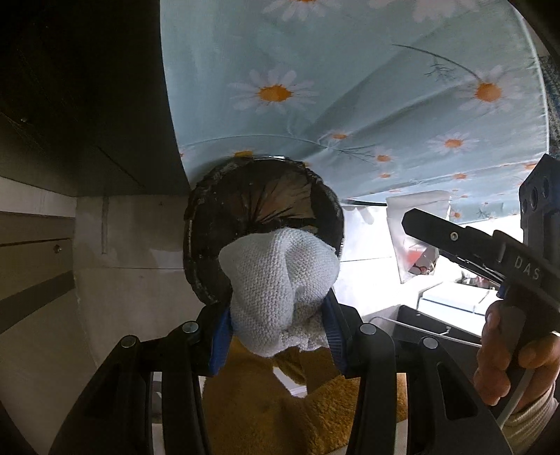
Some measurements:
Depth reading at the black-lined trash bin? Reply in plain English.
Answer: The estimated depth of the black-lined trash bin from the camera is 17.4 in.
Exceeds 1 in in width: the crumpled white knitted cloth wad? (yes/no)
Answer: Yes
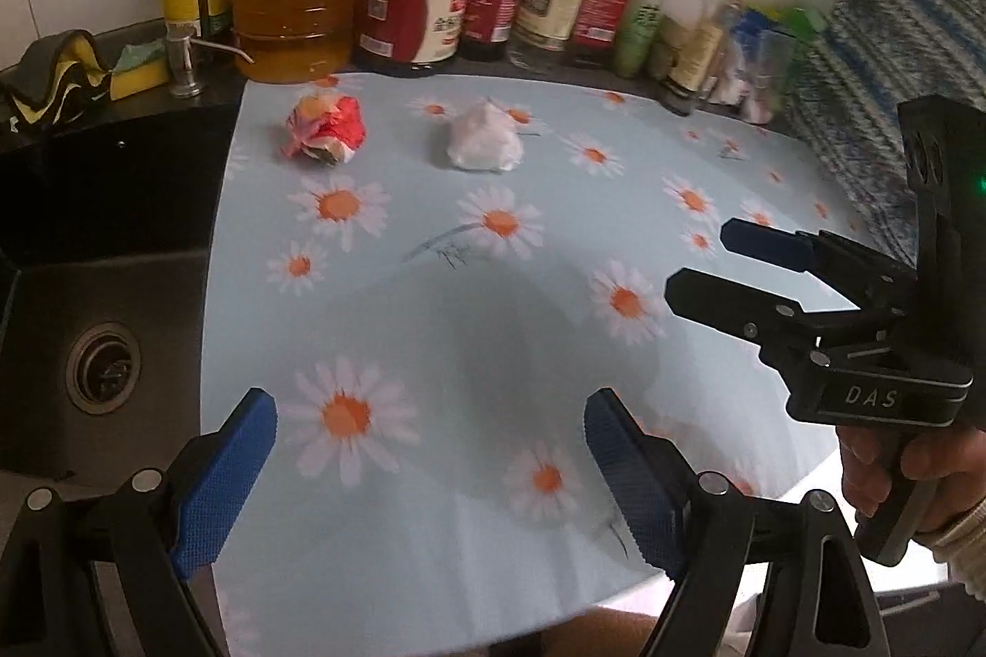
Depth reading at the daisy-print counter mat? Reply in plain English.
Answer: The estimated depth of the daisy-print counter mat from the camera is 9.3 in.
Exceeds 0.8 in in width: the crumpled white wad? (yes/no)
Answer: Yes
